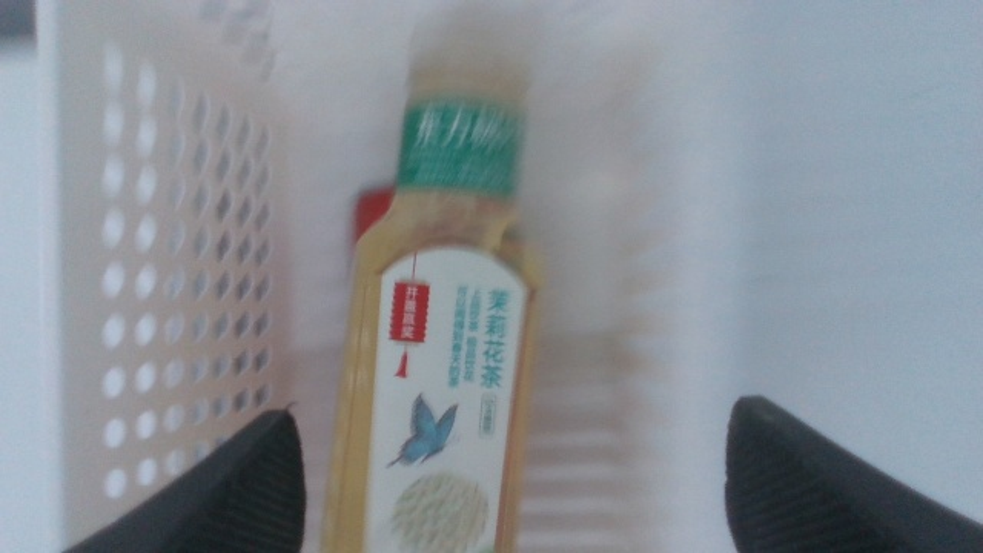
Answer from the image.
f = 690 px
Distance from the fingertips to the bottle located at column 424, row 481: 108mm.
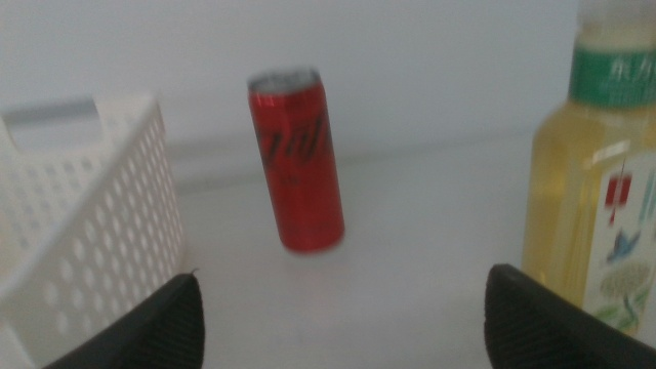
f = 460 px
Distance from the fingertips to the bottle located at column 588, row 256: 165mm.
